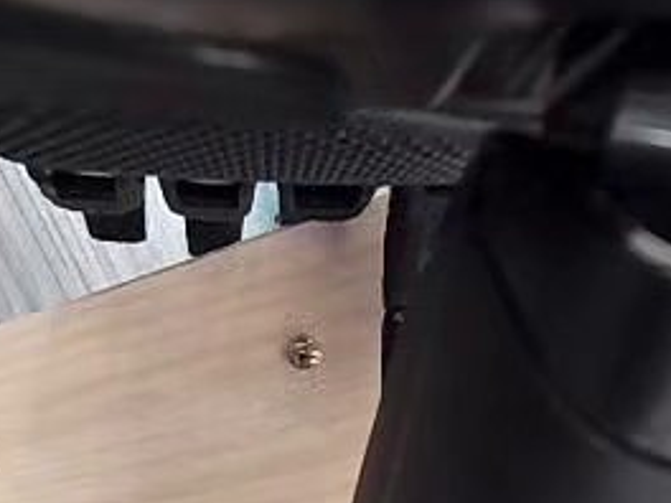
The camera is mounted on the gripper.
camera-nearest of the point at (463, 456) and the point at (252, 262): point at (463, 456)
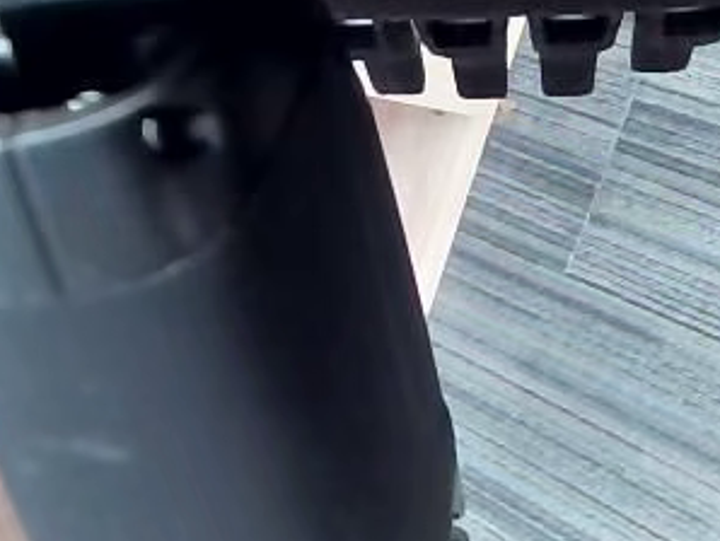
camera-nearest of the point at (59, 247) and the point at (511, 291): point at (59, 247)
